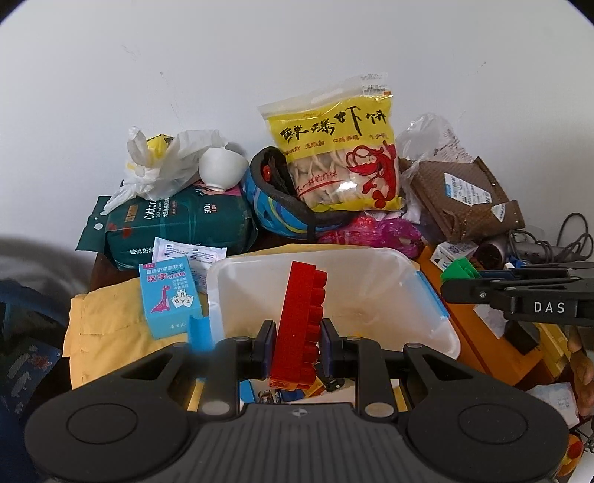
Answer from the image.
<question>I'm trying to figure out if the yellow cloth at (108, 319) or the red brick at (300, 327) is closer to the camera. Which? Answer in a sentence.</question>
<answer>Between the yellow cloth at (108, 319) and the red brick at (300, 327), the one that comes first in depth is the red brick.</answer>
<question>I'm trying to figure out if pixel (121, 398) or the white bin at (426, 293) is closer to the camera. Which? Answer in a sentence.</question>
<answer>Between pixel (121, 398) and the white bin at (426, 293), the one that comes first in depth is pixel (121, 398).</answer>
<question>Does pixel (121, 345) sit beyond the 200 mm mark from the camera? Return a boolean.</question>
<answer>true</answer>
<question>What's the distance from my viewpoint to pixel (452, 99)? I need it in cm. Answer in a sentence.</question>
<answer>The distance between the lens and pixel (452, 99) is 57.1 cm.</answer>
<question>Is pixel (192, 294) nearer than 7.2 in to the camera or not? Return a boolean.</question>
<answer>false</answer>
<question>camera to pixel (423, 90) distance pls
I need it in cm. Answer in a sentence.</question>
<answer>Seen from the camera, pixel (423, 90) lies at a depth of 54.1 cm.</answer>
